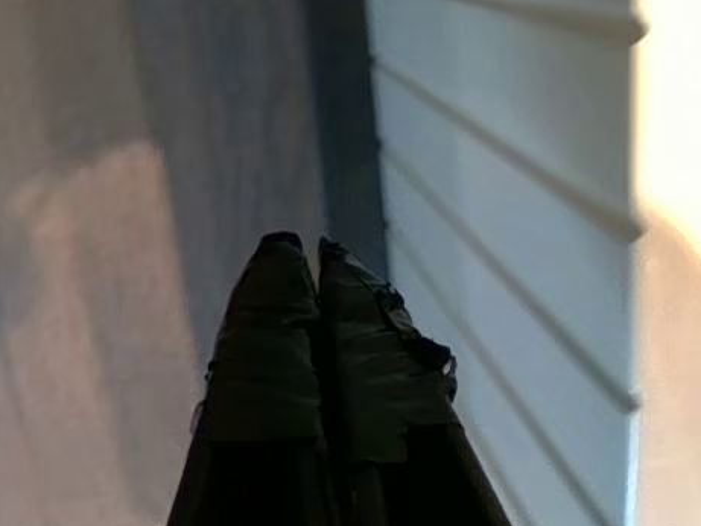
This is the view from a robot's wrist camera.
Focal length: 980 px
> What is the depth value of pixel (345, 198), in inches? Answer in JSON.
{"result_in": 21.1}
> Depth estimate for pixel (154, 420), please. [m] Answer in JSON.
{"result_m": 0.558}
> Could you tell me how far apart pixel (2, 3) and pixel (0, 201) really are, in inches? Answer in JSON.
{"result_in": 3.9}
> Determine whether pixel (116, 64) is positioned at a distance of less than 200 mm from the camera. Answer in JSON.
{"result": false}
